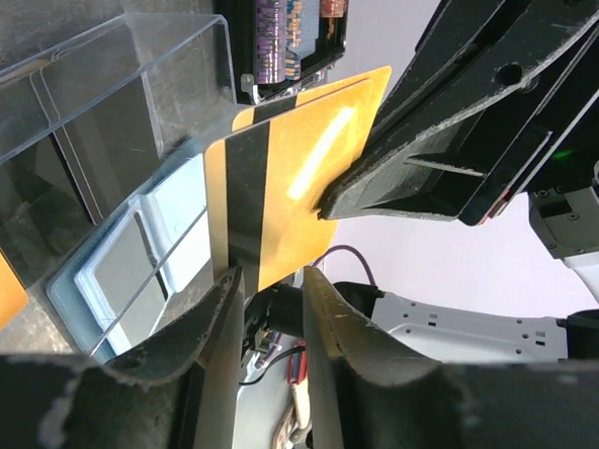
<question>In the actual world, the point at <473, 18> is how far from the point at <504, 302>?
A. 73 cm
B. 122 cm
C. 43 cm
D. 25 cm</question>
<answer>A. 73 cm</answer>
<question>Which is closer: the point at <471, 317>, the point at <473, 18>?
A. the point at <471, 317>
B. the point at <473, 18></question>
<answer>B. the point at <473, 18></answer>
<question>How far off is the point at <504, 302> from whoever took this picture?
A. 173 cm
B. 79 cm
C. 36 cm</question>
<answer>B. 79 cm</answer>
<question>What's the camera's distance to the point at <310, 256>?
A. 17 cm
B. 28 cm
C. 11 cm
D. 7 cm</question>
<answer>A. 17 cm</answer>
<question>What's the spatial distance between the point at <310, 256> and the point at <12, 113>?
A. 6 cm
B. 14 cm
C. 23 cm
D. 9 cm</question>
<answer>B. 14 cm</answer>
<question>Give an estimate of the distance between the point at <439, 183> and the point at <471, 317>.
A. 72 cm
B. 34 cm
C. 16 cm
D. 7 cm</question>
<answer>B. 34 cm</answer>
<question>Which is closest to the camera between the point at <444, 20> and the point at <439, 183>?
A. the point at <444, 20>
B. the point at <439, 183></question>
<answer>A. the point at <444, 20></answer>
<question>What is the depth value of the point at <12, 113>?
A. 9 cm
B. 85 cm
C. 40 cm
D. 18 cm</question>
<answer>D. 18 cm</answer>
